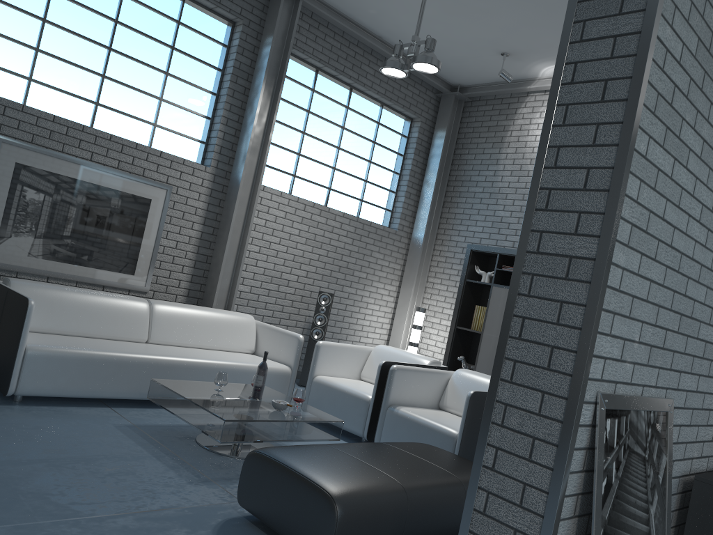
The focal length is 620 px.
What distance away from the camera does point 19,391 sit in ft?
12.4

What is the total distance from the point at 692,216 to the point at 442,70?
574cm

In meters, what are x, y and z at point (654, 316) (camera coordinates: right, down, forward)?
(1.05, 0.17, 2.18)

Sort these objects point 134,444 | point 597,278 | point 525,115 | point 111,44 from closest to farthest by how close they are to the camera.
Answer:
point 597,278, point 134,444, point 111,44, point 525,115

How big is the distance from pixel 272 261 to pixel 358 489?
4.34m

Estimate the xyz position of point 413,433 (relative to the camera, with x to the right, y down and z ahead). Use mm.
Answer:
(388, 1136, 4224)

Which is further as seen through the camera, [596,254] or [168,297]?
[168,297]

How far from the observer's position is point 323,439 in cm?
384

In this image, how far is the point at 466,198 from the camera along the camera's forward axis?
7.91 metres

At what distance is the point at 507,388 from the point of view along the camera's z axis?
2.01 m

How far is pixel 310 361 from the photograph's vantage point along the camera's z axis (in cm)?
662

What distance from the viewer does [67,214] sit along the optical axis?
5.15 metres

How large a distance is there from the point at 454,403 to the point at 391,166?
4078mm

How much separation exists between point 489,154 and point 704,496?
5790mm

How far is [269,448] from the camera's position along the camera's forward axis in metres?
2.84

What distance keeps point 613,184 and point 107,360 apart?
3.44 m

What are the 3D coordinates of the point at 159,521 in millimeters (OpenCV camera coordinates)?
(-834, 1072, 2609)

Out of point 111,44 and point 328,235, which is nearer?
point 111,44

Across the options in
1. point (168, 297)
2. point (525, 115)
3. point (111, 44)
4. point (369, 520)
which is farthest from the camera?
point (525, 115)

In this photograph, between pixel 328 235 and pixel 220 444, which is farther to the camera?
pixel 328 235

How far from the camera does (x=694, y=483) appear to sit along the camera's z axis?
253cm

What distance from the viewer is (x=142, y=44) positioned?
5.62 m

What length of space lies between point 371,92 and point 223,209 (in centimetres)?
249
